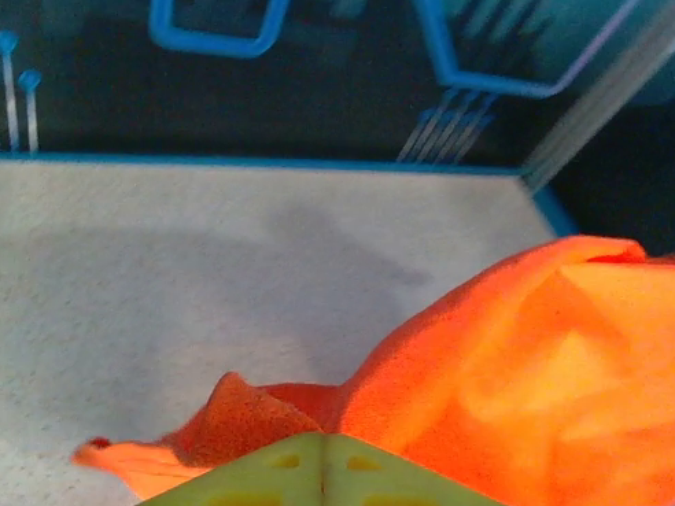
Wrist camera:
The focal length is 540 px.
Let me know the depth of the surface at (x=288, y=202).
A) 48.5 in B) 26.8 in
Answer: B) 26.8 in
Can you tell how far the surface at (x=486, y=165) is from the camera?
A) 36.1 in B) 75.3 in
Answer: A) 36.1 in
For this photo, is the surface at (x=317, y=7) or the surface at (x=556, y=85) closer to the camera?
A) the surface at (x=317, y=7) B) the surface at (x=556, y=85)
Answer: A) the surface at (x=317, y=7)
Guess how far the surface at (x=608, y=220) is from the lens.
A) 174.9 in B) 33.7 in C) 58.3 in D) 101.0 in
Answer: B) 33.7 in
